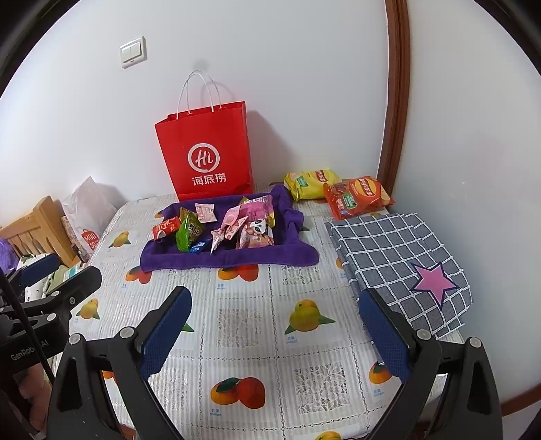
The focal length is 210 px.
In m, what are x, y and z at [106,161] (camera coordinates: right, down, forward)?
(-0.597, -0.221, 0.573)

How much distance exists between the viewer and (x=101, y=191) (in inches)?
25.03

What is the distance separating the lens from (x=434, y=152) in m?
0.44

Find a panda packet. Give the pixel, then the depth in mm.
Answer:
(256, 233), 438 mm

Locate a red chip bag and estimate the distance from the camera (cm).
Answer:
(357, 195), 52.3 cm

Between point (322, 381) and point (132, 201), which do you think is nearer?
point (322, 381)

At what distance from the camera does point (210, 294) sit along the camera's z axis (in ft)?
1.23

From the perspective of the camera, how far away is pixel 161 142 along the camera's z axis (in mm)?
466

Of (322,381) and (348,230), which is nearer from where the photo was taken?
(322,381)

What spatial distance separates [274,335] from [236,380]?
0.10 m

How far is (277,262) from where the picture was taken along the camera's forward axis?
0.42 metres

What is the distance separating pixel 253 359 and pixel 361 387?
0.577 ft

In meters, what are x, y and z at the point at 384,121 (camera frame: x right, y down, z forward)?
(0.387, -0.343, 0.589)

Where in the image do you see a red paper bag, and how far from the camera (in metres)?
[205,154], 0.502 metres

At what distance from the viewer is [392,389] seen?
20.2cm

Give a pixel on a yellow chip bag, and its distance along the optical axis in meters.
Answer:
(310, 179), 0.595 meters

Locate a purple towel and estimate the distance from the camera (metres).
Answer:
(230, 261), 0.415 metres

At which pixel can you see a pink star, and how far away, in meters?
(435, 284), 0.308 meters

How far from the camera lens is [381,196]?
20.68 inches

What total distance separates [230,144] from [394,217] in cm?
45.3

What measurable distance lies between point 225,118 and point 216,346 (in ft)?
1.55

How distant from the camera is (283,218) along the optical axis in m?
0.52

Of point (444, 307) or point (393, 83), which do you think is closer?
point (444, 307)
